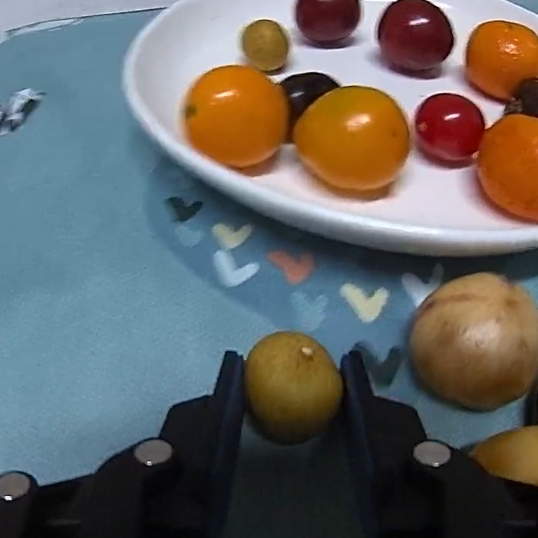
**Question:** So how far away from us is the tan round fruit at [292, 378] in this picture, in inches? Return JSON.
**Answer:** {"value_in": 4.2}

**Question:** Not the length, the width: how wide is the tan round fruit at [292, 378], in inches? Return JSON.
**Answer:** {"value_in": 0.9}

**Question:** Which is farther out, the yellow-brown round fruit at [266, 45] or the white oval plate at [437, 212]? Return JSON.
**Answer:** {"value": "yellow-brown round fruit"}

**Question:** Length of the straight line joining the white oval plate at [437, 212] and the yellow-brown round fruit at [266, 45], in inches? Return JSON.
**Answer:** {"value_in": 4.7}

